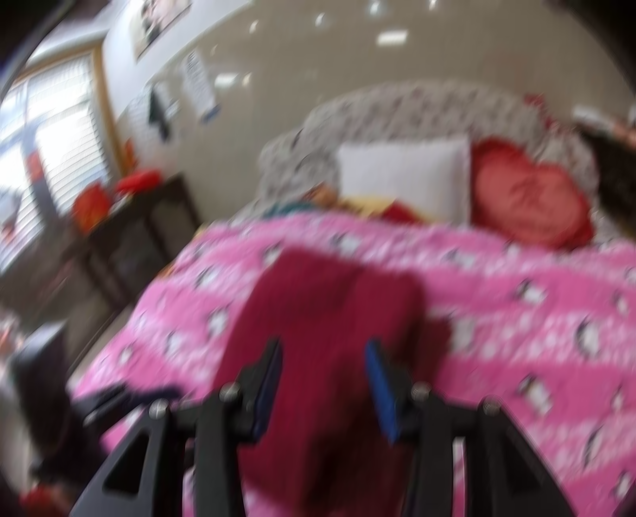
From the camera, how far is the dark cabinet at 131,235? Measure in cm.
around 185.1 cm
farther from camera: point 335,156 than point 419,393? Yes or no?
yes
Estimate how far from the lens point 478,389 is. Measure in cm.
around 17.5 cm
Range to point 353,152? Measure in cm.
around 69.6 cm
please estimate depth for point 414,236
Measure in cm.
around 40.5 cm
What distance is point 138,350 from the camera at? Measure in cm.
around 33.4 cm
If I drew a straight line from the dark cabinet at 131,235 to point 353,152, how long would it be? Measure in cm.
around 225.6 cm
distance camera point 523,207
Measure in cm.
around 44.2 cm
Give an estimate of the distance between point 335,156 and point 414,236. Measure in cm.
around 50.8 cm
